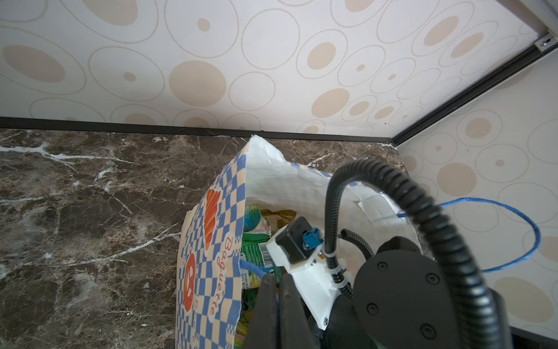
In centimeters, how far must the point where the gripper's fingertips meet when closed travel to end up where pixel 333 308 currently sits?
13.1

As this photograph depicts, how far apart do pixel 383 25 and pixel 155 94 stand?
448mm

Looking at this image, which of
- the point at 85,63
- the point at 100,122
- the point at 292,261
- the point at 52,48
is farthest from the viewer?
the point at 100,122

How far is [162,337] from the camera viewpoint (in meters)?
0.295

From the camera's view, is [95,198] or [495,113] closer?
[95,198]

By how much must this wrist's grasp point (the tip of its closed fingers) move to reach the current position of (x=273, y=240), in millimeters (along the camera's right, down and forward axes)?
(-3, 11, 102)

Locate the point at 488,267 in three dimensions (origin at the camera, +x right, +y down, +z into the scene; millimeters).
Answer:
(646, 265, 594)

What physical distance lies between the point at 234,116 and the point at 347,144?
1.240 feet

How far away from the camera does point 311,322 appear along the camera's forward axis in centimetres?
18.1

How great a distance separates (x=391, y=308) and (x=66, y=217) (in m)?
0.440

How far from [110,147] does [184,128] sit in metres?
0.144

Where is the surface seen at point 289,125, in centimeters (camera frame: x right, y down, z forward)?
(3.7, -13.4, 57.3)

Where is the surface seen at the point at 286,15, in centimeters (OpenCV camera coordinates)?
(1.6, -23.6, 30.9)

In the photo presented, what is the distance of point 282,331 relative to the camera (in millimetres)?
63

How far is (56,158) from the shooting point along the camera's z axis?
328 mm

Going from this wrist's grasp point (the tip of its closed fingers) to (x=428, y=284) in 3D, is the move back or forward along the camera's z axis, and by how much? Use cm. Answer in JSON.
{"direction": "forward", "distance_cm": 1.8}

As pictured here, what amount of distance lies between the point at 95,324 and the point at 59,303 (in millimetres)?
55

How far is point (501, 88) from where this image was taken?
1.822 ft

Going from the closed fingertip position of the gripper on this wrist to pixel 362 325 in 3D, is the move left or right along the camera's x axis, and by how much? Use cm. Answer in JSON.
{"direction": "right", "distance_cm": 5.1}

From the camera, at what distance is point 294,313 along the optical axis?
6.8 centimetres

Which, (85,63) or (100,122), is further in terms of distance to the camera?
(100,122)

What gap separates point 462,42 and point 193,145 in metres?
0.641

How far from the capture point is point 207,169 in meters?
0.425

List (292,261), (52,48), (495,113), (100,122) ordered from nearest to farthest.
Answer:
1. (292,261)
2. (52,48)
3. (100,122)
4. (495,113)

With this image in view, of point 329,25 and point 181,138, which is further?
point 181,138

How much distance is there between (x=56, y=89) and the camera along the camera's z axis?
0.323 metres

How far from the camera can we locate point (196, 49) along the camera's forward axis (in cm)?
32.4
